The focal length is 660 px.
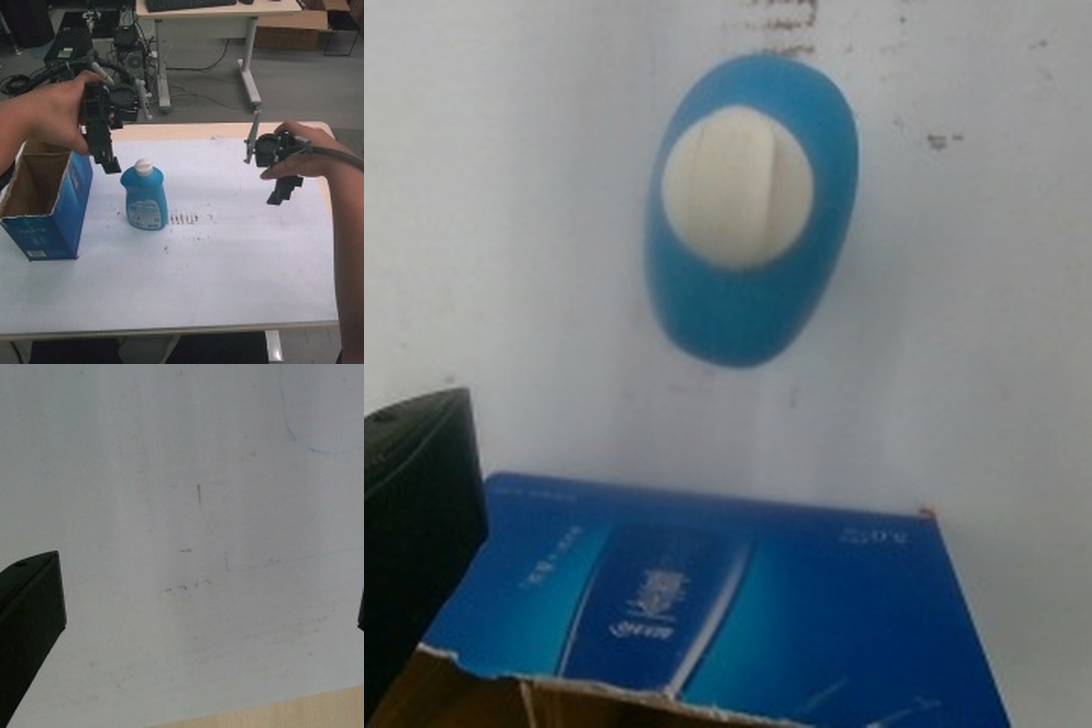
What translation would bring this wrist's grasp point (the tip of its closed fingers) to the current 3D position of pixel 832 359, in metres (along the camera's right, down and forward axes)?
(0.043, -0.010, 0.223)

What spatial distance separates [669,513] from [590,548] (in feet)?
0.169

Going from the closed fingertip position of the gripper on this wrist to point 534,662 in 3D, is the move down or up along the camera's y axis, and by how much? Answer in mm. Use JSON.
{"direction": "down", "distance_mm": 90}

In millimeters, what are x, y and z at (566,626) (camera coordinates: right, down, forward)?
(-58, 93, 234)

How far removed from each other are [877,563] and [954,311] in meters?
0.127

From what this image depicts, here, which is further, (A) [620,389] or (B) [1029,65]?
(A) [620,389]

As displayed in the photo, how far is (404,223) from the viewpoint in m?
0.352

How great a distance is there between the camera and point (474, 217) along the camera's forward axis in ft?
1.136

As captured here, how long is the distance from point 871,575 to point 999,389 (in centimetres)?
11.6

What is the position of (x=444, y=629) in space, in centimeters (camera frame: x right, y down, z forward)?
(-9.7, 9.1, 22.6)

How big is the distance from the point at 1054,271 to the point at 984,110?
83mm

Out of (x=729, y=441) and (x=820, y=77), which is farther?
(x=729, y=441)

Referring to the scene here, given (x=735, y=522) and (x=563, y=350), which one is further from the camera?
(x=563, y=350)

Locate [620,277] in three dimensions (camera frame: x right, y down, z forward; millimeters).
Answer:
(-56, -45, 342)

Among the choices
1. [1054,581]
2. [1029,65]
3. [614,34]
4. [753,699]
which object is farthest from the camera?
[1054,581]

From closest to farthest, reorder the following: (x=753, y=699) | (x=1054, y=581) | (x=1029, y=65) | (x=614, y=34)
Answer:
1. (x=753, y=699)
2. (x=1029, y=65)
3. (x=614, y=34)
4. (x=1054, y=581)

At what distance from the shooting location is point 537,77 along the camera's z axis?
1.073ft

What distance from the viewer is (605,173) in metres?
0.333

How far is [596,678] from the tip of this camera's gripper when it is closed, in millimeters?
143

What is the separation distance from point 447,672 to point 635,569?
0.135 m

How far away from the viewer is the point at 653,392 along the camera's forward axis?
1.157 feet

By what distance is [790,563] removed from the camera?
29.2cm

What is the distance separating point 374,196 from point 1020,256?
1.094 ft

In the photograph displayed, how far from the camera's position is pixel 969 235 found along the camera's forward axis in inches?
12.41

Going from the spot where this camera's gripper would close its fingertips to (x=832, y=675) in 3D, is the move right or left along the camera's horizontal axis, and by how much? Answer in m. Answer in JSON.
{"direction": "right", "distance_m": 0.025}

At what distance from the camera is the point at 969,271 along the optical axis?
31.9cm

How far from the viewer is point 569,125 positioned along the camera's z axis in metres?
0.330
